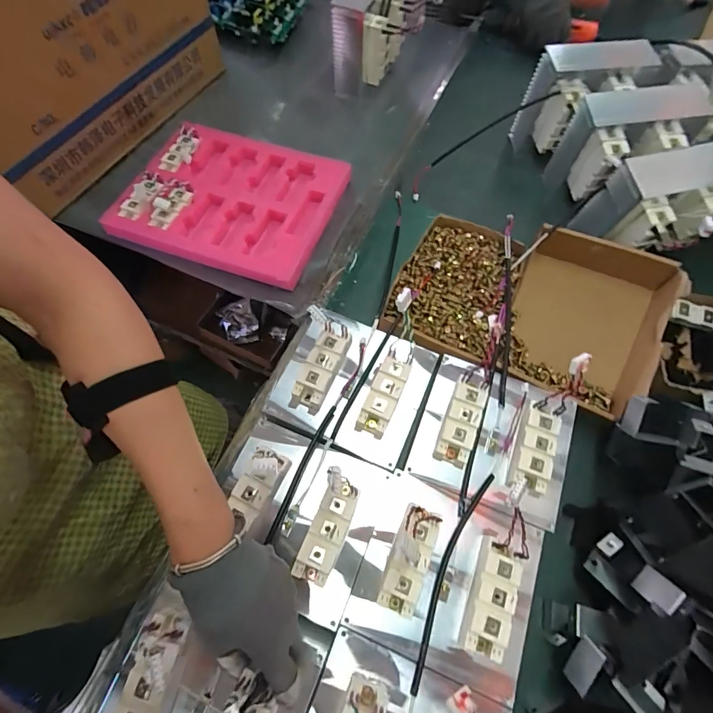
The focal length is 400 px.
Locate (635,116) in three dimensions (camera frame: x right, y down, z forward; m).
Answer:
(0.366, -0.314, 0.520)

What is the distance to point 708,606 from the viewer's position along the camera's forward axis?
33.0 cm

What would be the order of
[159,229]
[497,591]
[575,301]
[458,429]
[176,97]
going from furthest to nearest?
1. [176,97]
2. [159,229]
3. [575,301]
4. [458,429]
5. [497,591]

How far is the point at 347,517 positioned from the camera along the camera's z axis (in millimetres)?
374

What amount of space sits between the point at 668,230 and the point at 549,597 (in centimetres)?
46.4

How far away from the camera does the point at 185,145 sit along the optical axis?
677 millimetres

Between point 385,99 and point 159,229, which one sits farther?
point 385,99

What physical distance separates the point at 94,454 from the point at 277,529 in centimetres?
17.4

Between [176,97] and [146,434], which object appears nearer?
[146,434]

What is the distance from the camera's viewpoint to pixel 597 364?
501 mm

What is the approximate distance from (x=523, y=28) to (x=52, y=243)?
0.97 meters

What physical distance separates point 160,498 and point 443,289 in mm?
417

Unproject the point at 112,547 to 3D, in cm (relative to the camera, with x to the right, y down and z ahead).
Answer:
(-29.7, 23.2, 48.2)

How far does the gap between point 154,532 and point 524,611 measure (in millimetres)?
480

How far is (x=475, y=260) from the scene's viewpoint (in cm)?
56.1

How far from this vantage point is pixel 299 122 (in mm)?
824

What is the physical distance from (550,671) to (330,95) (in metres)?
0.97

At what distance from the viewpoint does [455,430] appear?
0.41 meters

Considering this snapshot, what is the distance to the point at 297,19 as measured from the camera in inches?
34.76

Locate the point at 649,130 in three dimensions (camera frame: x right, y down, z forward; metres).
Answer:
(0.418, -0.322, 0.565)

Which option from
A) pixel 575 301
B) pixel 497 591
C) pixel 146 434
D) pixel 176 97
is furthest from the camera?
pixel 176 97

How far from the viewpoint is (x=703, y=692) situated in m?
0.29

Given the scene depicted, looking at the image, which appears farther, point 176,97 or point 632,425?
point 176,97
